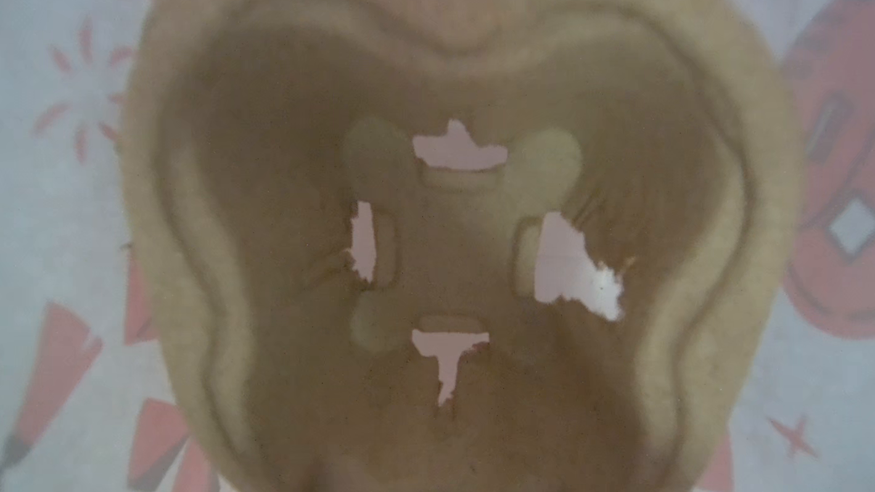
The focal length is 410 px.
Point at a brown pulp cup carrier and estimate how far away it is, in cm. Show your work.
Position in the image: (324, 43)
Edge pixels: (151, 301), (771, 301)
Size in pixels = 771 − 151 = 620 px
True size ≈ 9.8 cm
Distance = focal length × true size ÷ size in pixels = 410 × 9.8 ÷ 620 = 6.5 cm
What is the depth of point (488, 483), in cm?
9.1
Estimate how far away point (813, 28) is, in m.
0.123
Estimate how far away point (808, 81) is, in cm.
12.9
